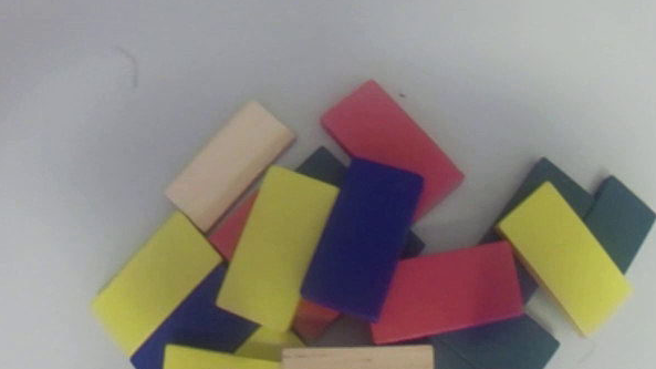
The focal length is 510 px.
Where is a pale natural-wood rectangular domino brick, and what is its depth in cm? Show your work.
Pixel: (251, 139)
Opposite edges: (183, 212), (272, 117)
Size in pixels = √((272 - 183)² + (212 - 117)²) = 130 px
Actual size ≈ 3.9 cm
Depth = focal length × actual size / size in pixels = 510 × 3.9 / 130 = 15.3 cm
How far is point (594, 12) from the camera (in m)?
0.16
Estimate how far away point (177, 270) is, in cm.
14.1
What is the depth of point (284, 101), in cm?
15.3
